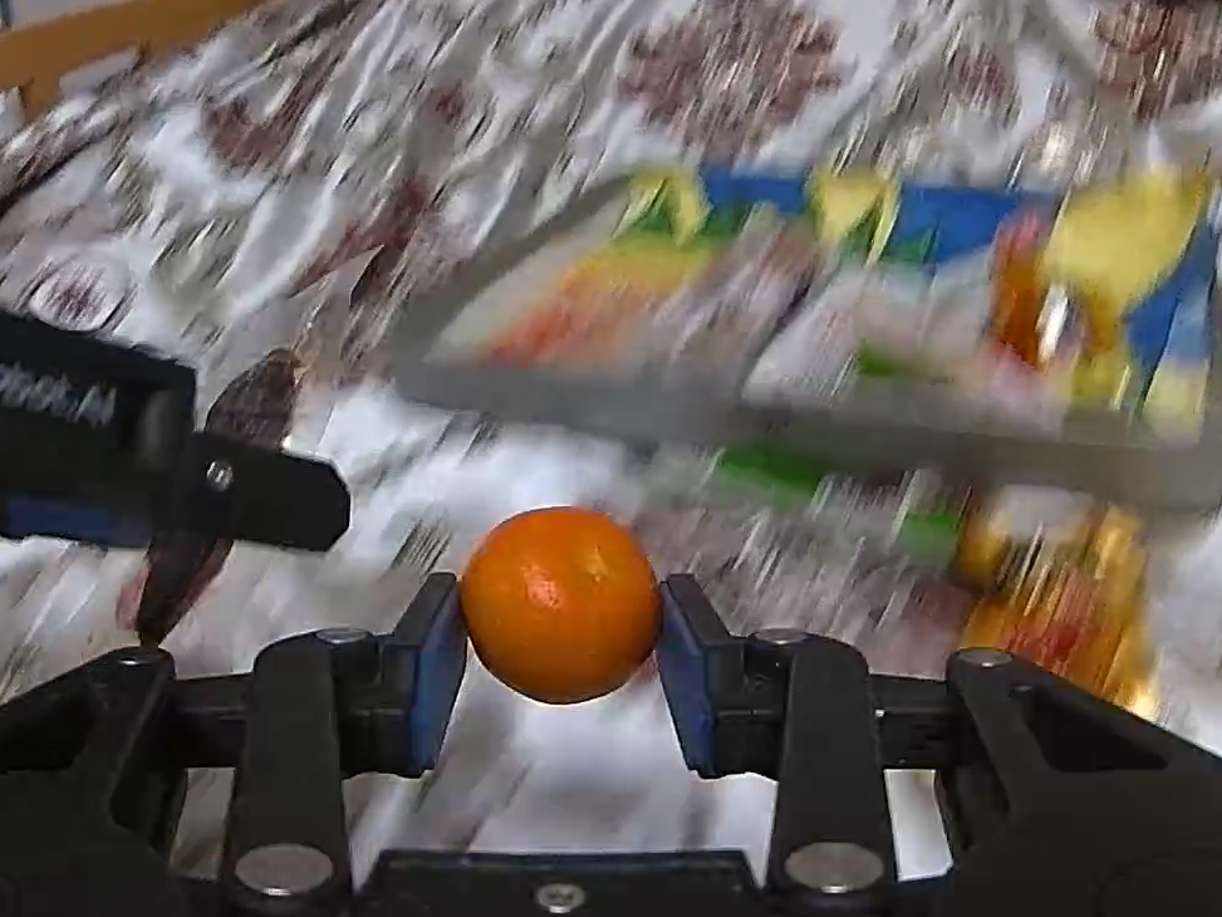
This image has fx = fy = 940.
Can I get the width of the small orange @ (x=560, y=597)? Tell me briefly.
The real width of the small orange @ (x=560, y=597) is roughly 0.028 metres.
Please report the distance between the lens and the small orange @ (x=560, y=597). Tell me briefly.
The camera sees the small orange @ (x=560, y=597) at a depth of 0.128 metres.
